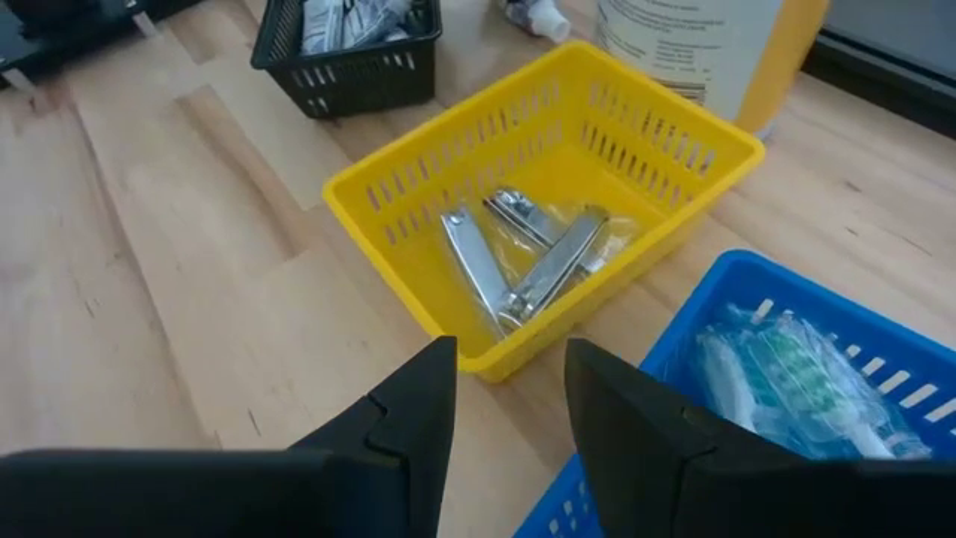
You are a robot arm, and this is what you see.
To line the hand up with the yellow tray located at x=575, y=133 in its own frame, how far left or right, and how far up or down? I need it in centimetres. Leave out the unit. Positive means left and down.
[-4.6, -3.3]
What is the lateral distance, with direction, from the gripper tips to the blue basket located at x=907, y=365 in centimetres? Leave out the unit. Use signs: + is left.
-12.4
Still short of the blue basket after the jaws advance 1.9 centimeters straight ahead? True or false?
True.
